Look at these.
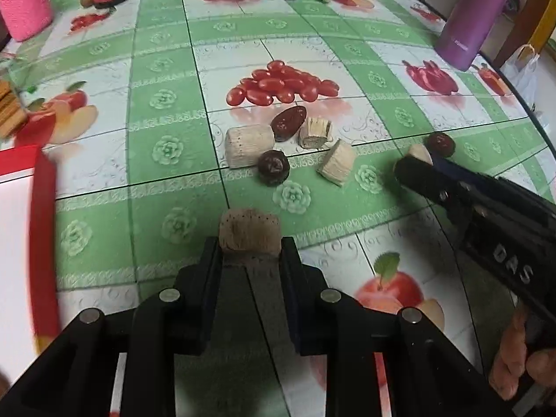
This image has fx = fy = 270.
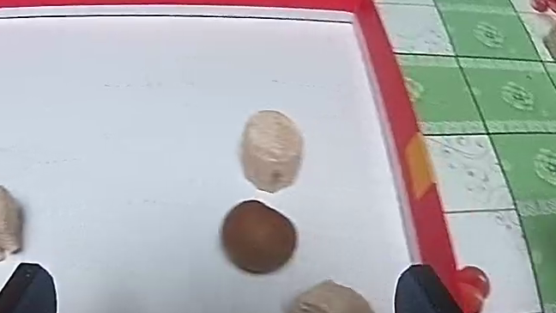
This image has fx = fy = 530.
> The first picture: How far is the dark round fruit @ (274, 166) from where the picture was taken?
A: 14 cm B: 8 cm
A
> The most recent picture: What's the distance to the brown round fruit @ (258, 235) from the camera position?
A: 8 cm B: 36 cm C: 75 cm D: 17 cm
D
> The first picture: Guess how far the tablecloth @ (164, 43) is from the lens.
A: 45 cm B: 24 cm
B
